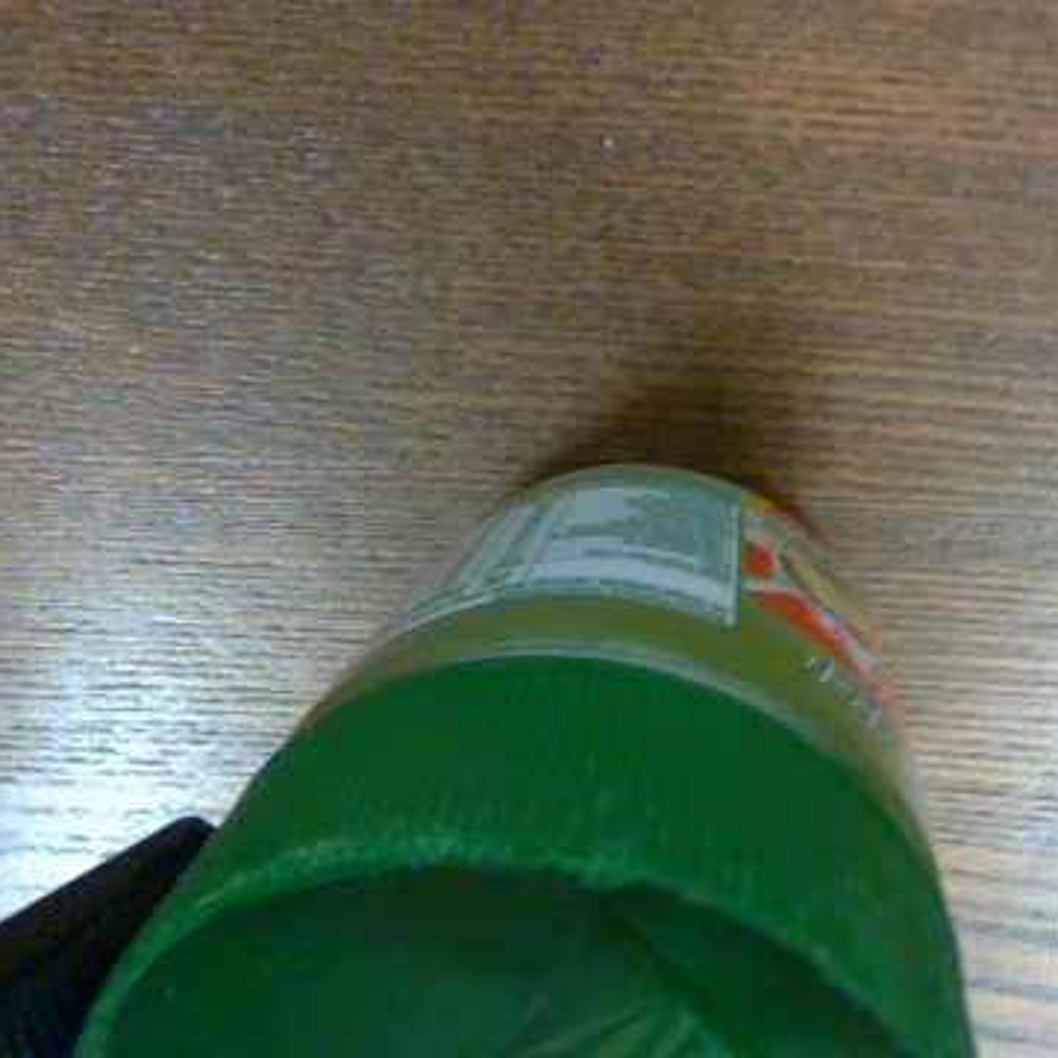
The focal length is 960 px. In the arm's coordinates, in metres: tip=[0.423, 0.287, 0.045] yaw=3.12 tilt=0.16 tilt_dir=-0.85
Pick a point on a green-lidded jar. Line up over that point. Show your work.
Green-lidded jar: pixel (565, 850)
Where the gripper would land: (678, 648)
Gap right in the picture: about -0.001 m
Gap up in the picture: about 0.025 m (measured in the arm's xy plane; from this camera angle, the point appears below the landing spot)
Picture right, in the arm's axes = (cos(yaw), sin(yaw)) = (cos(3.12), sin(3.12)) = (-1.000, 0.022)
Picture up, in the arm's axes = (-sin(yaw), cos(yaw)) = (-0.022, -1.000)
Move = gap right * picture right + gap up * picture up = -0.001 * (-1.000, 0.022) + 0.025 * (-0.022, -1.000) = (0.000, -0.025) m
New position = tip + move = (0.423, 0.287) + (0.000, -0.025) = (0.423, 0.262) m
Length of the move = sqrt(0.000^2 + (-0.025)^2) = 0.025 m
Already lined up (within 0.02 m)? 0.025 >= 0.02, so no
